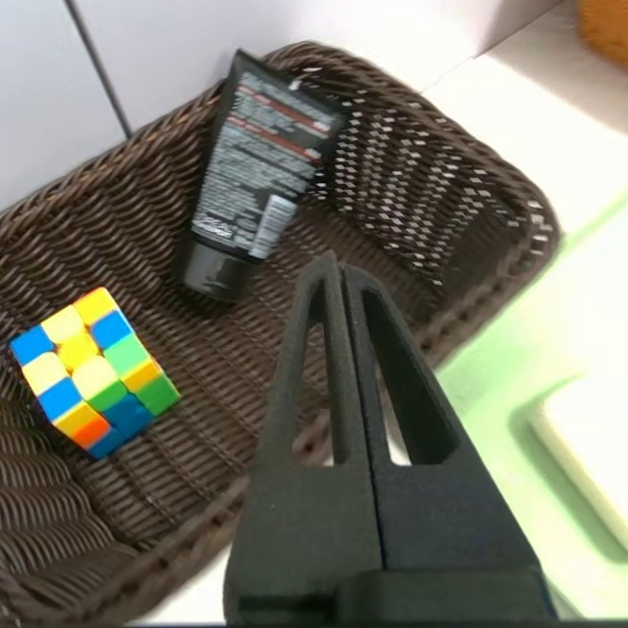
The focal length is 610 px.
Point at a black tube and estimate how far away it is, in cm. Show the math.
Position in the image: (254, 178)
Edge pixels: (195, 291), (294, 80)
Size in the image = sqrt((294 - 195)^2 + (291 - 80)^2) = 233 px
Physical size: about 13.0 cm
Depth = focal length * physical size / size in the image = 610 * 13.0 / 233 = 34.0 cm
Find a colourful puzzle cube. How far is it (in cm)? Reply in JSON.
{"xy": [93, 369], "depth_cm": 29.7}
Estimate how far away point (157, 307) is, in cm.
38.5
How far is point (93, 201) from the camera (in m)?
0.324
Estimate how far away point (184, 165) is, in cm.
34.5
